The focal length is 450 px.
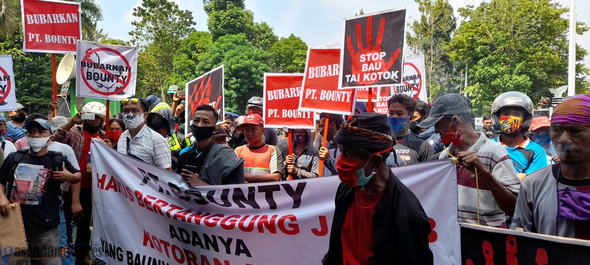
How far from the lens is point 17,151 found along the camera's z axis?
494cm

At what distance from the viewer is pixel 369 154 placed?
7.95 feet

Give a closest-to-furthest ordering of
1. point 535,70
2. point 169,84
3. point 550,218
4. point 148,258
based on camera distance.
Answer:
1. point 550,218
2. point 148,258
3. point 535,70
4. point 169,84

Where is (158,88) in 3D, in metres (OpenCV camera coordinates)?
(-12.50, -4.07, 41.56)

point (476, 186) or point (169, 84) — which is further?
point (169, 84)

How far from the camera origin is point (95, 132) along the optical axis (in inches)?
257

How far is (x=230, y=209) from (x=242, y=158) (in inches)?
22.8

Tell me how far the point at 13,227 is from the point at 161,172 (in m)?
1.60

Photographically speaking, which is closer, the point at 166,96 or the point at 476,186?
the point at 476,186

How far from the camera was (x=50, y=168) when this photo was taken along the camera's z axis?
4910 millimetres

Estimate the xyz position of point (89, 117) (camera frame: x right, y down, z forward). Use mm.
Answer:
(-2857, -204, 6305)

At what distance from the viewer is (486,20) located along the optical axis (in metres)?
31.4

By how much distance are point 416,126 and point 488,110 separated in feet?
83.8

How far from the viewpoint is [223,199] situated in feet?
13.2

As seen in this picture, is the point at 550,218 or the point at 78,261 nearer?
the point at 550,218

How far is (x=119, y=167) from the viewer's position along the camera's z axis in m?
4.91

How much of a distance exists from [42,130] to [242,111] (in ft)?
112

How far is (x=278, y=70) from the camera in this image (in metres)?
51.4

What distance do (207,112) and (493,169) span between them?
2.67 metres

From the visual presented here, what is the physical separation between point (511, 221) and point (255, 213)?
198 centimetres

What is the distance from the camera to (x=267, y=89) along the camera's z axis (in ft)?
21.9

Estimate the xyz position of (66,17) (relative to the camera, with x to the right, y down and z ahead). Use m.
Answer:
(-3.78, -1.91, 7.48)

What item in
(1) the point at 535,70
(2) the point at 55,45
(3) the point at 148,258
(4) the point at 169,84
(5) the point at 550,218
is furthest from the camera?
(4) the point at 169,84
